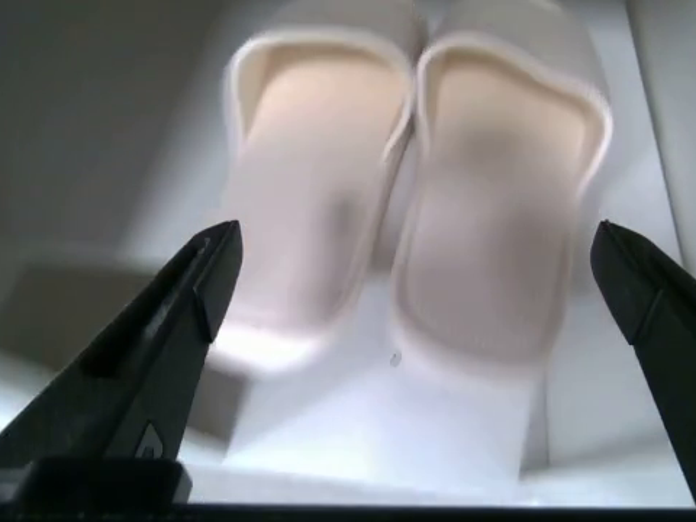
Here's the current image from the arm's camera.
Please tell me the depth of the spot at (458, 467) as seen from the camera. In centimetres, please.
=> That's 39.0 cm.
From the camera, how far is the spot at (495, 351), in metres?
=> I'd say 0.174 m.
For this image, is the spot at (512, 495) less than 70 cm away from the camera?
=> Yes
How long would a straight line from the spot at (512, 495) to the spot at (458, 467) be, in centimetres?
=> Close to 4.7 cm.
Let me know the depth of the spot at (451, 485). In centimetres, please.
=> Its depth is about 38.4 cm.
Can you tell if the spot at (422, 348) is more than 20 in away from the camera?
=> No
